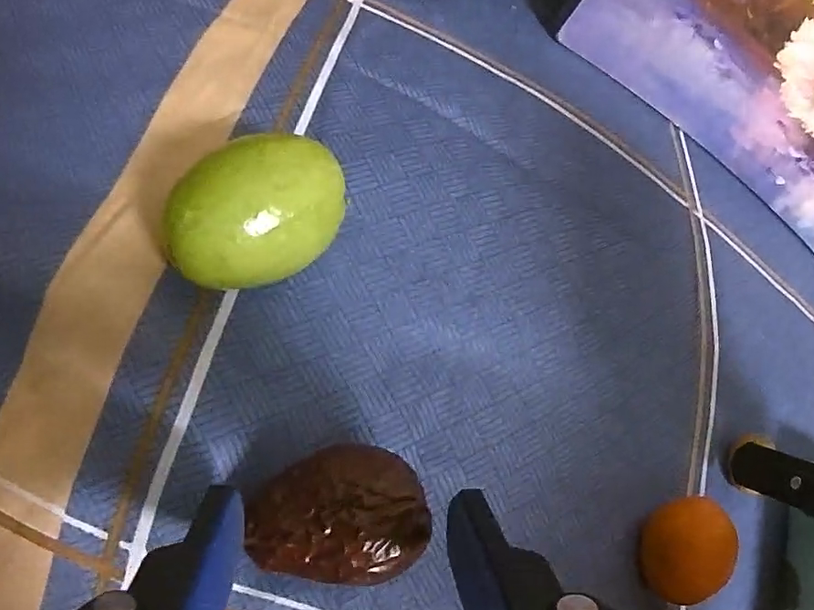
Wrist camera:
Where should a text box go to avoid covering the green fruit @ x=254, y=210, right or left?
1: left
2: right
2
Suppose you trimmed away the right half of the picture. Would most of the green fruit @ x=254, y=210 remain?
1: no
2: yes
2
